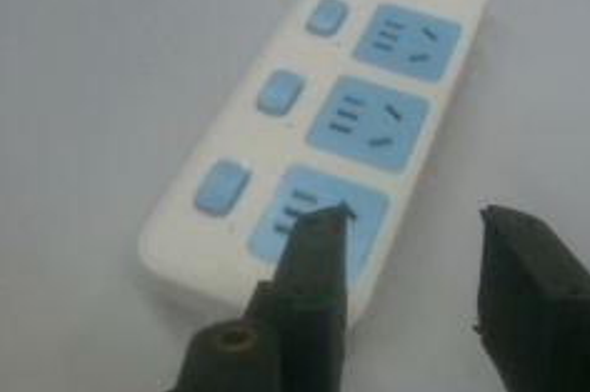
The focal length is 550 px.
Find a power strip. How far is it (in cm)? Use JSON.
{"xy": [318, 141], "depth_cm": 17.9}
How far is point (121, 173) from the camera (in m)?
0.20
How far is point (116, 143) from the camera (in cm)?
21.2
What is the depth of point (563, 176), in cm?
21.5
